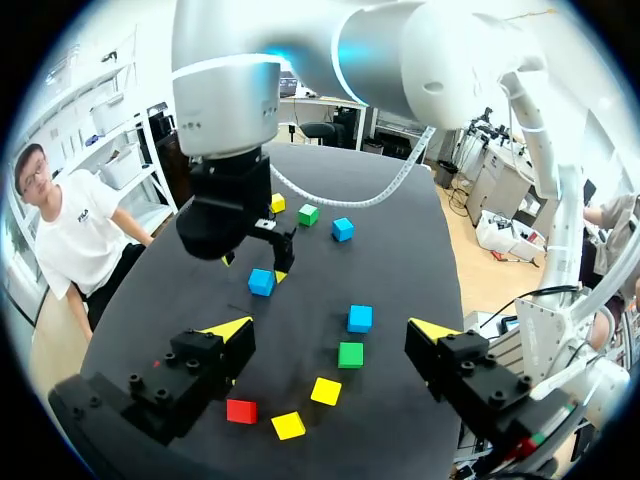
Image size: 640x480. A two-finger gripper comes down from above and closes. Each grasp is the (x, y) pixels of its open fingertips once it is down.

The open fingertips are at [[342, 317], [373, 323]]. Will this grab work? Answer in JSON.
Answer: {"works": true}

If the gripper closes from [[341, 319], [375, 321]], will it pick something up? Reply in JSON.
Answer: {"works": true}

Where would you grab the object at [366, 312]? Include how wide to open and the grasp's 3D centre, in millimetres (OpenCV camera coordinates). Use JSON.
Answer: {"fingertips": [[340, 320], [375, 323]], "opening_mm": 52, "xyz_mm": [42, 114, 293]}

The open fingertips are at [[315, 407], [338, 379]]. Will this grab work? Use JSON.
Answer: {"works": true}

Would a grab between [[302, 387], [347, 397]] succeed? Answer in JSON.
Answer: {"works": true}

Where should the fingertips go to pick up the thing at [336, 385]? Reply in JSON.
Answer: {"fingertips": [[306, 386], [344, 397]]}

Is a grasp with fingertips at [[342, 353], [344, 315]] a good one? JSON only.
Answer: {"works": false, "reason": "finger_hits_object"}

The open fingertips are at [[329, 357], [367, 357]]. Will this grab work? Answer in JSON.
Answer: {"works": true}

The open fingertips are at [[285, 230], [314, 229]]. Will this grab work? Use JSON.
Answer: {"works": false, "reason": "misses"}

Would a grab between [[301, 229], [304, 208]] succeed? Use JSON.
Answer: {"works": true}

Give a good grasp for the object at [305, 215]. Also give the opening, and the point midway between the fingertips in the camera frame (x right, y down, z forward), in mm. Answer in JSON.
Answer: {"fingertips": [[294, 216], [321, 216]], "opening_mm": 58, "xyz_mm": [-47, -61, 448]}

